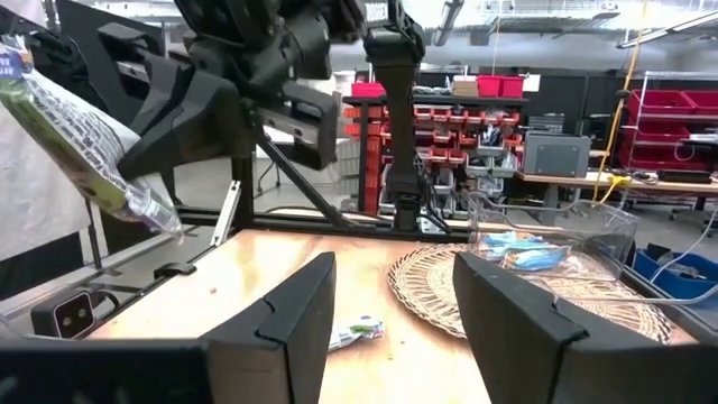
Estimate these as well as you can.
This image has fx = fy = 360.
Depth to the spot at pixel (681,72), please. 14.4 ft or so.
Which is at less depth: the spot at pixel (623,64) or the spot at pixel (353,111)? It looks like the spot at pixel (353,111) is nearer.
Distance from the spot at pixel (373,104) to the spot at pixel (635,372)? My estimate is 9.6 ft.
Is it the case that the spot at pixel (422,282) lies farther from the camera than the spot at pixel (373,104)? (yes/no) No
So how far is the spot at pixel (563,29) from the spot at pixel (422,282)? Estimated: 18.3 ft.
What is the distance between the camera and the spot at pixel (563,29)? Roughly 15.9 ft from the viewpoint.
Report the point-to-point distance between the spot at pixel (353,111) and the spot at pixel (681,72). They're about 14.0 ft apart.
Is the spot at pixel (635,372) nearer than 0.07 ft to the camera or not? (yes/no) No
